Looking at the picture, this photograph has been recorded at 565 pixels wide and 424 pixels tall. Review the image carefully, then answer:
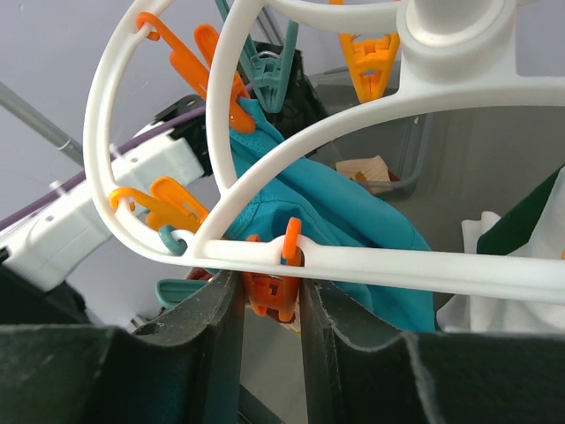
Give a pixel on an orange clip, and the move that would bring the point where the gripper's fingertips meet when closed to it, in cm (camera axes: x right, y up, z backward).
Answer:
[275, 305], offset (0.1, -1.4, 1.9)

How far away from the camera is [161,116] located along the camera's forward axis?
360 millimetres

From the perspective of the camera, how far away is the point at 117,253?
2.400 ft

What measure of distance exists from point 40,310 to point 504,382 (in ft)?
1.14

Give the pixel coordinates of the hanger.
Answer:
(397,269)

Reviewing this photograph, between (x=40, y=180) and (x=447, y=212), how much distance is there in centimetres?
70.2

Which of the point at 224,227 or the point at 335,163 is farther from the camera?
the point at 335,163

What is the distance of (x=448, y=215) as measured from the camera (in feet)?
1.92

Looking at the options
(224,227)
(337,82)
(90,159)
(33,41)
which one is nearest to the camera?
(224,227)

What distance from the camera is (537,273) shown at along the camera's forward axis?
8.0cm

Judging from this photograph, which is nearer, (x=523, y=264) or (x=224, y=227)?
(x=523, y=264)

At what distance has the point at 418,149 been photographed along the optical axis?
0.68 m

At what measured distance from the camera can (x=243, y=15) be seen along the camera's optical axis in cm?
11.8

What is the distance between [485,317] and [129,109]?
2.203 ft

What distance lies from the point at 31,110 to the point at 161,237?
1.539 feet

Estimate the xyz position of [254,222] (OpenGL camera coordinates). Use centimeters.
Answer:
(-1.3, -0.3, -16.0)

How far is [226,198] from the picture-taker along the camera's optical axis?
11.6 centimetres

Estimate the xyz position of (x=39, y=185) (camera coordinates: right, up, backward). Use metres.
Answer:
(-0.419, 0.050, -0.590)
